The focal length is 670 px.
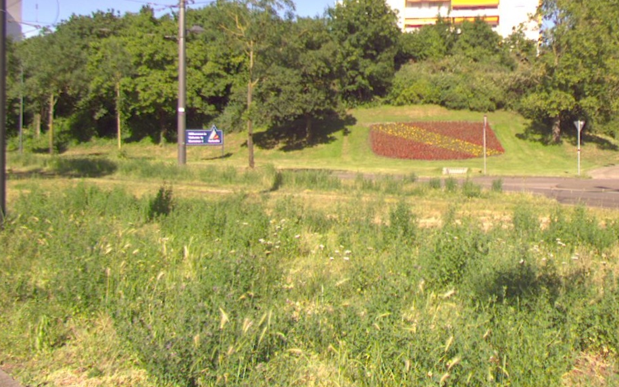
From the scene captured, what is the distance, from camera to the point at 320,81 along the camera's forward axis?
45.7 meters

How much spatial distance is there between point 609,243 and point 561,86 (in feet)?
126

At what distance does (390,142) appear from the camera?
4654 centimetres

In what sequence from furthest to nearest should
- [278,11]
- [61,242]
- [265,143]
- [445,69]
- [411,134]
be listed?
[445,69]
[265,143]
[411,134]
[278,11]
[61,242]

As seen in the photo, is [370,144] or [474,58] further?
[474,58]

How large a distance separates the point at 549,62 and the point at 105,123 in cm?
4614

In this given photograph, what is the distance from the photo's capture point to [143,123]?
68.0m

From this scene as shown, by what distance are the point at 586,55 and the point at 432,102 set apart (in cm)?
1436

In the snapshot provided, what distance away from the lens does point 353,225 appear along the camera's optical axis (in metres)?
10.5

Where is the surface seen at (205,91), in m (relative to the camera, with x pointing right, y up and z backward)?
(-8.19, 8.00, -55.41)

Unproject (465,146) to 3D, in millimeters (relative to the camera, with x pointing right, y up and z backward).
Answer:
(10554, 3058, -44776)

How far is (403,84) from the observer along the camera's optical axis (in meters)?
53.4

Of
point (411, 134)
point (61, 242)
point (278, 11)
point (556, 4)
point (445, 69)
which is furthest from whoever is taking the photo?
point (445, 69)

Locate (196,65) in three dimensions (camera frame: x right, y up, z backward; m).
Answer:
(-8.93, 10.03, -55.23)

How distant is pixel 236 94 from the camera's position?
55801 millimetres

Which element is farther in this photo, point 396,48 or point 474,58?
point 474,58

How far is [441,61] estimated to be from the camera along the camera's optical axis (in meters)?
57.4

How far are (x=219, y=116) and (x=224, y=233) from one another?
166 feet

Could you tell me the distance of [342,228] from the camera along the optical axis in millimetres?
10824

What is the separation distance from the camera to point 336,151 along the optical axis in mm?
46622

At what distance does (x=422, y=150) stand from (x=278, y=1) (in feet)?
72.2

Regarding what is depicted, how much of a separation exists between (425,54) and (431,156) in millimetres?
17157
